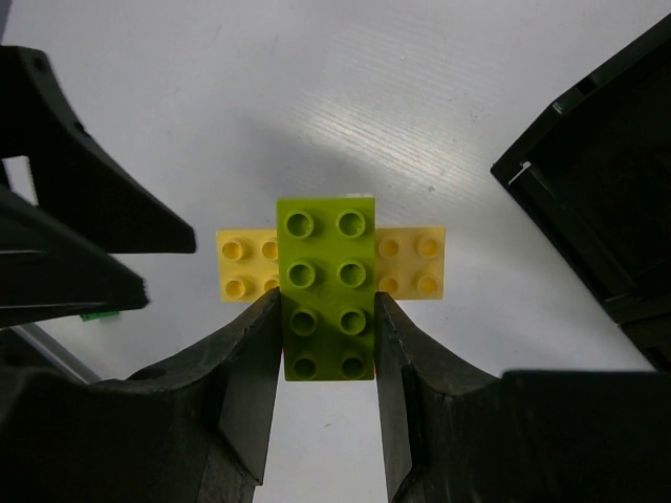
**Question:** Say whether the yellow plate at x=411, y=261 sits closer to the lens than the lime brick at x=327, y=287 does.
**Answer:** no

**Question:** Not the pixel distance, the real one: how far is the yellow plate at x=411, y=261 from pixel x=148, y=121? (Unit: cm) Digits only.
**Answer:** 35.0

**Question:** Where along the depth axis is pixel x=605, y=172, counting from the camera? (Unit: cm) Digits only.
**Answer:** 26.1

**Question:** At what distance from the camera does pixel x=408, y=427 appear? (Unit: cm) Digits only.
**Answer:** 6.3

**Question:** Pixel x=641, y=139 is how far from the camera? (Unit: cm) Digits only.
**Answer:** 25.4

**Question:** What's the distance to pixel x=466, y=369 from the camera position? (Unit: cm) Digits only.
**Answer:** 7.9

